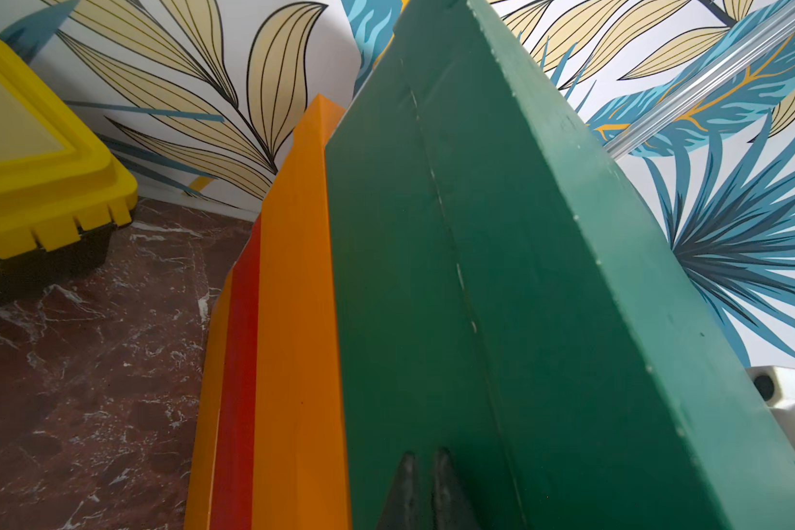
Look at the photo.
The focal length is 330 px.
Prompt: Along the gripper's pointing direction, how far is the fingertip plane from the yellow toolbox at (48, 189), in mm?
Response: 201 millimetres

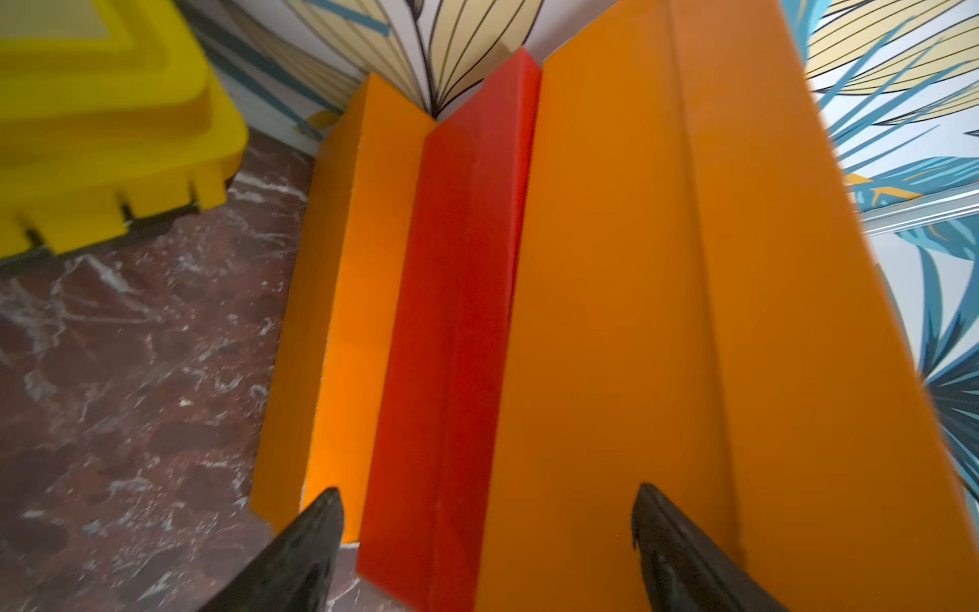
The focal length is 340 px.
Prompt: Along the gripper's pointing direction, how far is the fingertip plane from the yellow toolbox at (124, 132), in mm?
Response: 86 millimetres

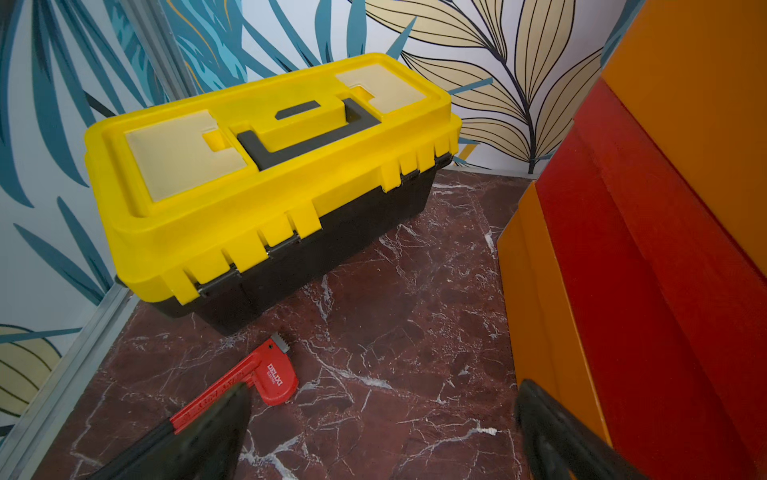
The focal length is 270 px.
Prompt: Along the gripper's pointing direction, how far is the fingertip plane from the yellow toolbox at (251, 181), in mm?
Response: 142 millimetres

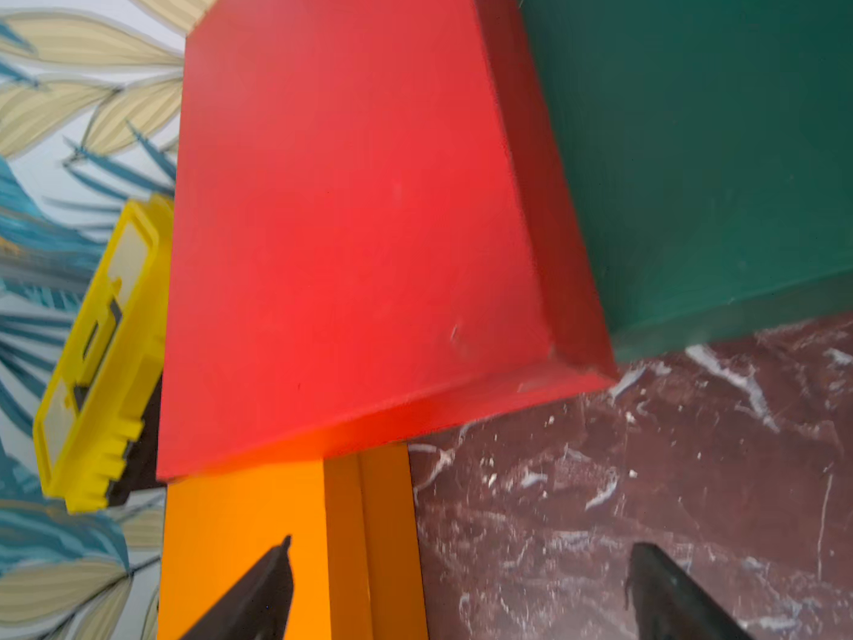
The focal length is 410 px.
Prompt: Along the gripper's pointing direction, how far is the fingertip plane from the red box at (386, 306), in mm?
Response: 90 millimetres

